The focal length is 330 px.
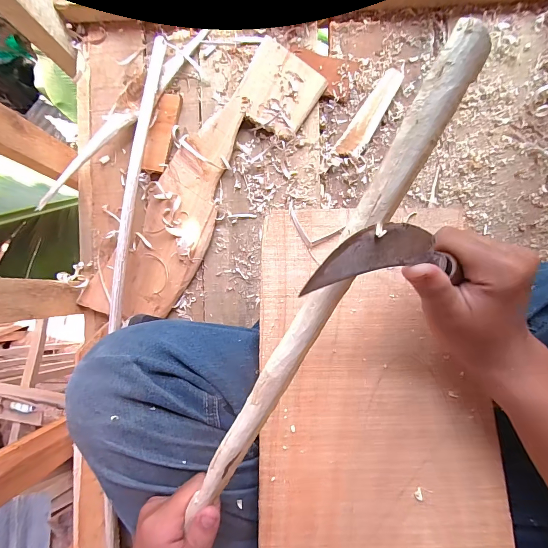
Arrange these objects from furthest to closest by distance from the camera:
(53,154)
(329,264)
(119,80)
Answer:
1. (119,80)
2. (53,154)
3. (329,264)

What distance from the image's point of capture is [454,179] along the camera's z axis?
0.46 metres

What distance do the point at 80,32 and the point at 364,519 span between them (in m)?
0.73

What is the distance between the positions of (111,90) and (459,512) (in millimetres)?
665

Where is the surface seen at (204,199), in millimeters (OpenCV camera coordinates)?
(-102, -108, 474)

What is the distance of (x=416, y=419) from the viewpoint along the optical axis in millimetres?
274

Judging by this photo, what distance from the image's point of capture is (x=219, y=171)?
474 millimetres

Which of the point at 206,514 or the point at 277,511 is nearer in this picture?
the point at 206,514

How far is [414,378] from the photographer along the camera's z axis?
282mm

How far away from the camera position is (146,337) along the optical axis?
291 mm

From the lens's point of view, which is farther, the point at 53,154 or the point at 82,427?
the point at 53,154

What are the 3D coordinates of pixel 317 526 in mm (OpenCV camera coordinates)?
(34, 198, 255)

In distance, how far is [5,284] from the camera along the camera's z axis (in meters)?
0.37

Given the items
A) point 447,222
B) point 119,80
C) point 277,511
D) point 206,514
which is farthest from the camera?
point 119,80

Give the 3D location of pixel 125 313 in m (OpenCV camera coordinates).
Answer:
(-0.218, 0.057, 0.476)

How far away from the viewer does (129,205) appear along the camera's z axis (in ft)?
1.42

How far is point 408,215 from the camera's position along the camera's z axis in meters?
0.32

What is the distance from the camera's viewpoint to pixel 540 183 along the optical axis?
1.480ft

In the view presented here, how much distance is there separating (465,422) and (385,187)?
23.9 centimetres

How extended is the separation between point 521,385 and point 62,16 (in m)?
0.71

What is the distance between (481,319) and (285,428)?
170mm

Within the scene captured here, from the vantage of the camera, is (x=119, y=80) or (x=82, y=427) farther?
(x=119, y=80)

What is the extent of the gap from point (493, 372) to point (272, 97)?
427 mm
